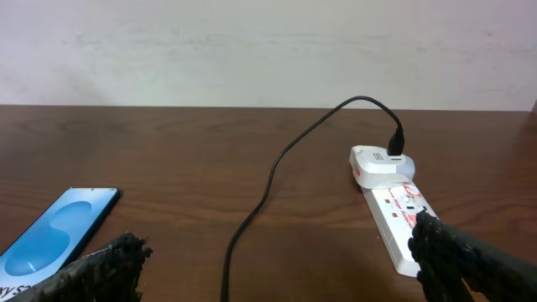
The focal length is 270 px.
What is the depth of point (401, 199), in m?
0.32
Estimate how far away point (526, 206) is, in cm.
34.4
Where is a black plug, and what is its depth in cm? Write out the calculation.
Position in the image: (396, 145)
Edge pixels: (396, 130), (396, 155)
Size in the image = 155 − 130 = 25 px
Physical size ≈ 3.1 cm
Distance from the camera = focal length × physical size ÷ size in the image = 270 × 3.1 ÷ 25 = 33.5 cm
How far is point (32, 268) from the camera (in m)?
0.26
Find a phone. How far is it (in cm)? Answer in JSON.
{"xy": [49, 246], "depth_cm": 28.2}
